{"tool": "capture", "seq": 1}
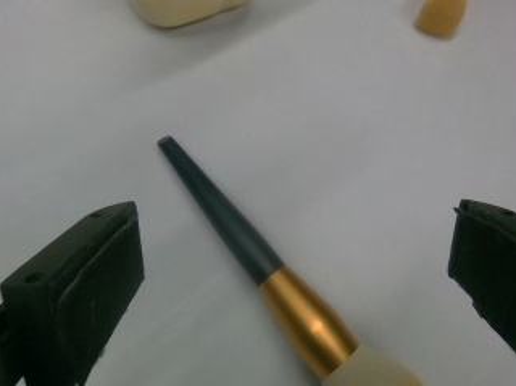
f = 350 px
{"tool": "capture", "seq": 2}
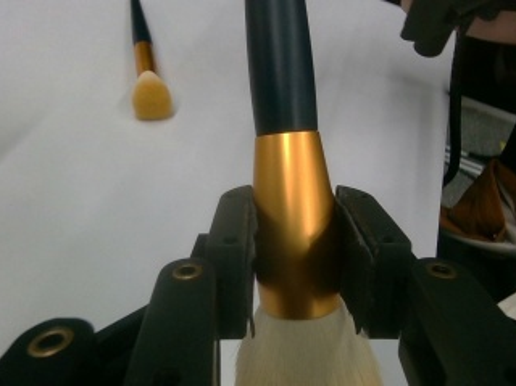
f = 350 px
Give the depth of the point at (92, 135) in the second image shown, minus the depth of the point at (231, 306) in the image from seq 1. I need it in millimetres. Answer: 88 mm
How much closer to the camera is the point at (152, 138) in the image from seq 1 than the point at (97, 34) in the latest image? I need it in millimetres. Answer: 123 mm
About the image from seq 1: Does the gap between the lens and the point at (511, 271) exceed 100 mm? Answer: no
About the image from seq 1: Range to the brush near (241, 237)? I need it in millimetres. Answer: about 169 mm
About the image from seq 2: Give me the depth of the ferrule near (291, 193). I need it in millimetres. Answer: about 75 mm
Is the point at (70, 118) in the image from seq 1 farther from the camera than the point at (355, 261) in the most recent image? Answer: yes
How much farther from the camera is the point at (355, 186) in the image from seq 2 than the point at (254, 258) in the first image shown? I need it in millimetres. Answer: 114 mm
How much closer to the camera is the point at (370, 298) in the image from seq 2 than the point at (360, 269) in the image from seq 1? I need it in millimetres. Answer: 117 mm
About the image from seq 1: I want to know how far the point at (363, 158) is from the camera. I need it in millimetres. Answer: about 208 mm
